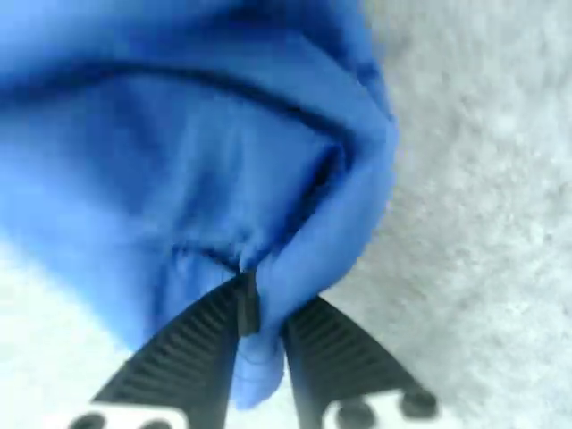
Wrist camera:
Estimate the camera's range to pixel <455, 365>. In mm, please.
206 mm.

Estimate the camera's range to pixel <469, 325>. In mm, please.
200 mm.

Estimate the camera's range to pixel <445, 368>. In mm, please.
207 mm.

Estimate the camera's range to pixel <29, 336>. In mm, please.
212 mm.

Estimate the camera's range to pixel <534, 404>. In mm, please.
211 mm.

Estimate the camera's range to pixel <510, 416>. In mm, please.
214 mm.

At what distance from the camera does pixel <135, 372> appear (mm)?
88 mm.

